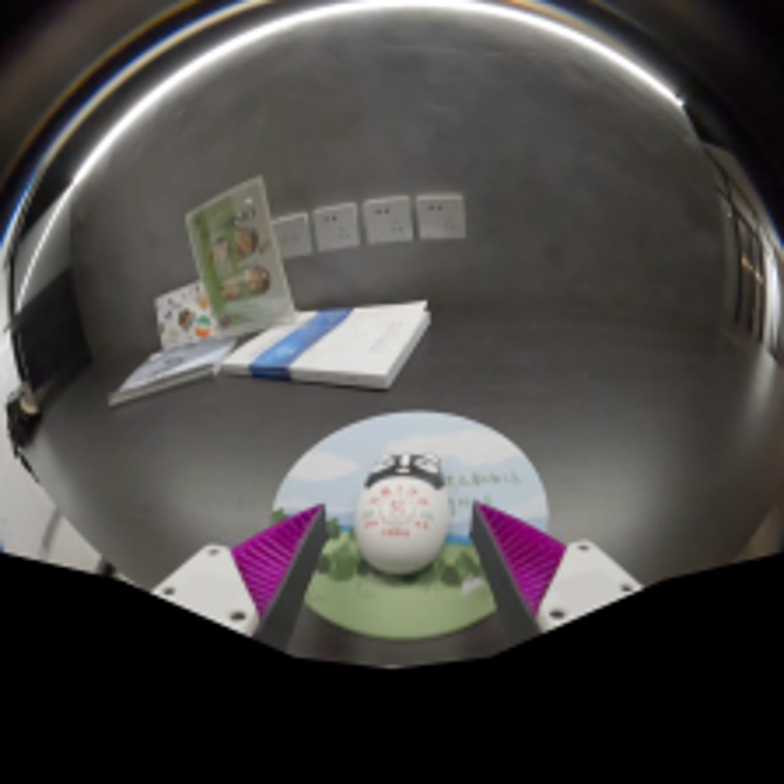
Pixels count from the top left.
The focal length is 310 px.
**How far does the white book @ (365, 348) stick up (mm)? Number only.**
36

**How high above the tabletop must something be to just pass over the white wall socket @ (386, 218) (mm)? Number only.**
234

